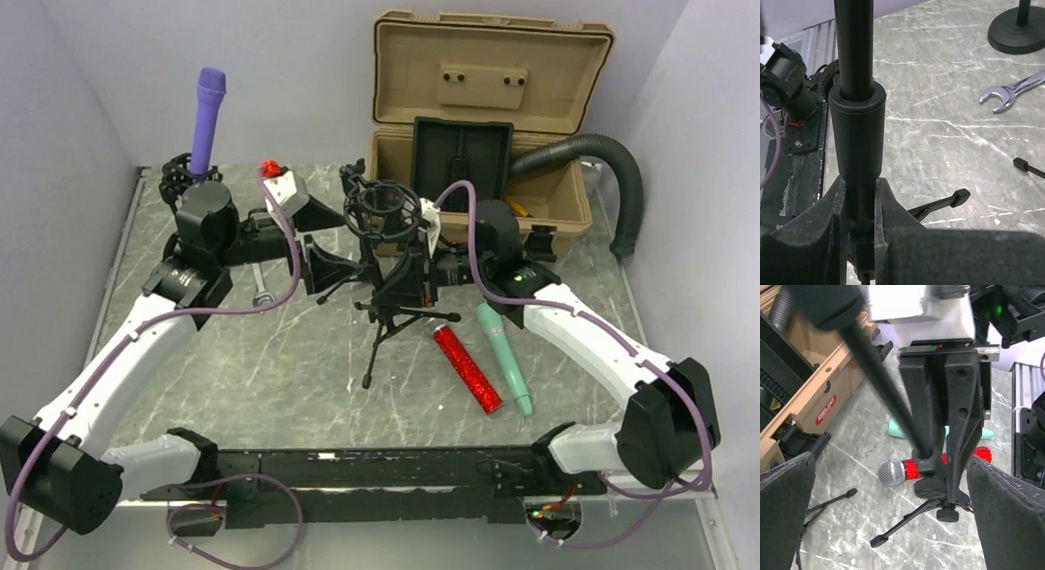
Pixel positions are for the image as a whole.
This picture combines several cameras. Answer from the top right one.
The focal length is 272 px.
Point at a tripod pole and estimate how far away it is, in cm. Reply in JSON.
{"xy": [857, 124], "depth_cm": 8.8}
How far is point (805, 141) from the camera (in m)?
0.516
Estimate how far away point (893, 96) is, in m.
0.512
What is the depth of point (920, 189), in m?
0.404
